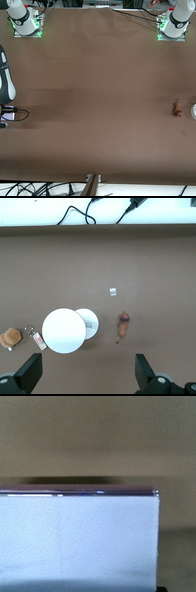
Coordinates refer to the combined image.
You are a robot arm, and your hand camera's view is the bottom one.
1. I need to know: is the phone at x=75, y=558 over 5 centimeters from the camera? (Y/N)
Y.
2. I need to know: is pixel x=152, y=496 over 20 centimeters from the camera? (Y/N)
N.
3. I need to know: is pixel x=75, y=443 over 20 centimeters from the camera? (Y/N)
N.
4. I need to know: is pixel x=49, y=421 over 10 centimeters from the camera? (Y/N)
Y.
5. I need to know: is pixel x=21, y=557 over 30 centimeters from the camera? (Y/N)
N.
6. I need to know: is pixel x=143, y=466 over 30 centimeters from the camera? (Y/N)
N.
